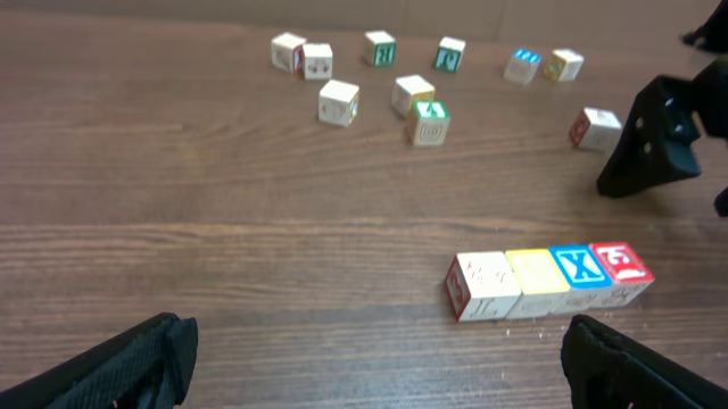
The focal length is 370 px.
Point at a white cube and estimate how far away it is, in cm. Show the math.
Location: (337, 96)
Edges: (333, 123), (342, 82)
Apparent size = sqrt((342 - 333)^2 + (123 - 82)^2) = 42 px
Real size ≈ 3.9 cm
Distance from the camera = focal length * real size / apparent size = 370 * 3.9 / 42 = 34.4 cm
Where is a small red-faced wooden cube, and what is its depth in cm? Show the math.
Location: (630, 274)
Edges: (618, 242), (629, 301)
Apparent size = sqrt((629 - 618)^2 + (301 - 242)^2) = 60 px
Real size ≈ 3.8 cm
Distance from the camera = focal length * real size / apparent size = 370 * 3.8 / 60 = 23.4 cm
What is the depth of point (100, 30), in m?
0.456
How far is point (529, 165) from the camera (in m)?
0.346
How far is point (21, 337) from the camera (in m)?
0.188
